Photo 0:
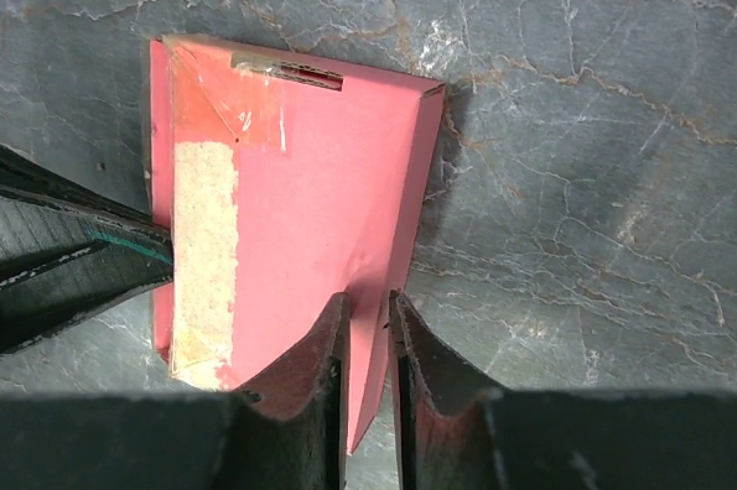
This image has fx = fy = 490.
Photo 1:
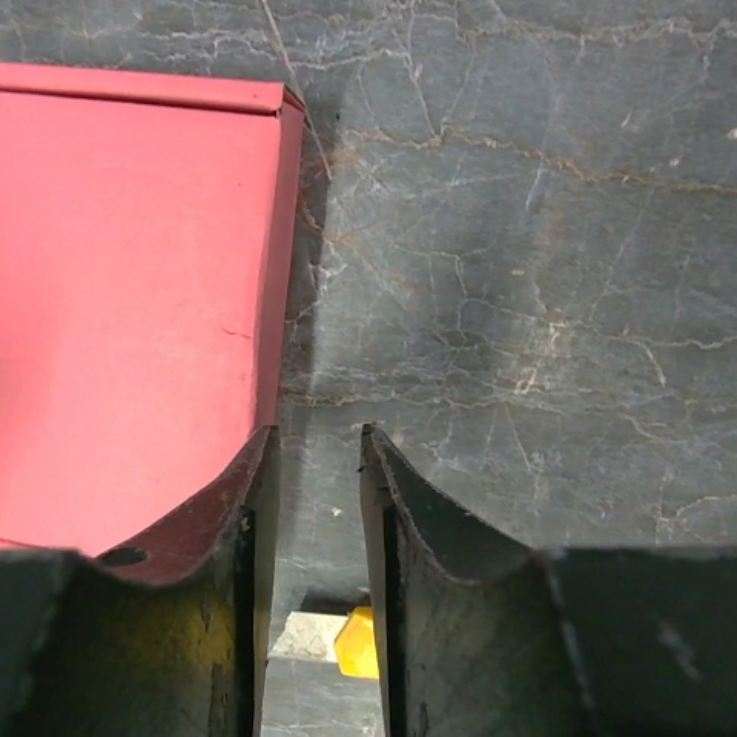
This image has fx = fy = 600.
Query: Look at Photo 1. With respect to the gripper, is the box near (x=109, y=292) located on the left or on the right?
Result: left
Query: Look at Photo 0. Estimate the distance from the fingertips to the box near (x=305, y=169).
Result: about 45 mm
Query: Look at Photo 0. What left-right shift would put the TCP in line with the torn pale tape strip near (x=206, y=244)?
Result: 55 mm to the left
